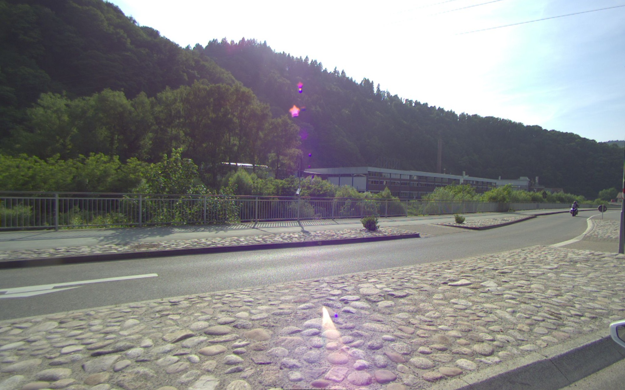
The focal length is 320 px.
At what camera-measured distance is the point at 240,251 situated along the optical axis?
8.34m

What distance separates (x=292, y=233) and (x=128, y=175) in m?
36.6

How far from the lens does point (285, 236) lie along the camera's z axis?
10.3 m

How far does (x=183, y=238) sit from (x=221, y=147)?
6987cm

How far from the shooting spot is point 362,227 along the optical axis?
13182mm

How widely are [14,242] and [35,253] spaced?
5.26 ft

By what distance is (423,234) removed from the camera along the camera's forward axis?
12.9 meters

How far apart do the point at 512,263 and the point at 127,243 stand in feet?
29.7

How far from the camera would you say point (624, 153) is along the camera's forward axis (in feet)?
28.5

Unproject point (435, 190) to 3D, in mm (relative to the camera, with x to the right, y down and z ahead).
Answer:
(28409, -1478, 75342)

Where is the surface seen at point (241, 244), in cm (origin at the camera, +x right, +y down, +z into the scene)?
(-210, 130, 918)

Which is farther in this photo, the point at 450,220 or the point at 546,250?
the point at 450,220

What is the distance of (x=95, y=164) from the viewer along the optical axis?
1535 inches

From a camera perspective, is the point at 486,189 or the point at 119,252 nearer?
the point at 119,252

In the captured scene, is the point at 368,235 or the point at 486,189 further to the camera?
the point at 486,189

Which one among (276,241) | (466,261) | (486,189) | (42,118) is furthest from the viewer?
(42,118)

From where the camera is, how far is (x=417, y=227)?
50.0ft

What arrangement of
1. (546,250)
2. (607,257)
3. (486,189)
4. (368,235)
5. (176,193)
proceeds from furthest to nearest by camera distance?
(486,189) > (176,193) > (368,235) > (546,250) > (607,257)

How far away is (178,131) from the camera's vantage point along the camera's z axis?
235ft

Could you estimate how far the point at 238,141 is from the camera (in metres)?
78.5

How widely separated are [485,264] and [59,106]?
2838 inches

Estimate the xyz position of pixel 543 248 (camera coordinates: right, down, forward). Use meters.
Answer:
(5.84, 1.27, 8.19)

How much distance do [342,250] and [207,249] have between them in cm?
361
